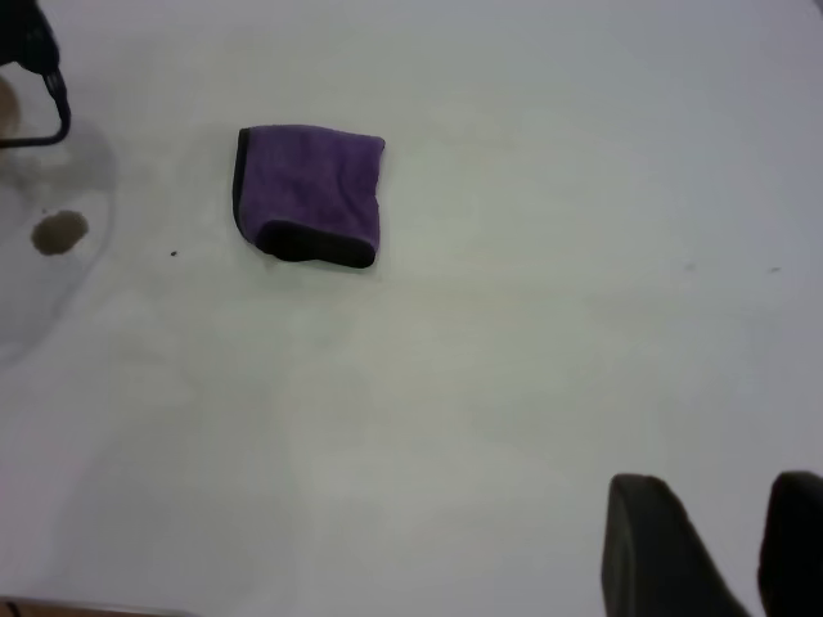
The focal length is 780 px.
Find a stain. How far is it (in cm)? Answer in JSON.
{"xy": [61, 230], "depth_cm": 57.6}
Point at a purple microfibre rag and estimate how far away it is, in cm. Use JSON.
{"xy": [304, 193], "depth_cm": 58.7}
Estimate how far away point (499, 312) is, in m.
0.54
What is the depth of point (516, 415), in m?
0.50
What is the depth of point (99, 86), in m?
0.65
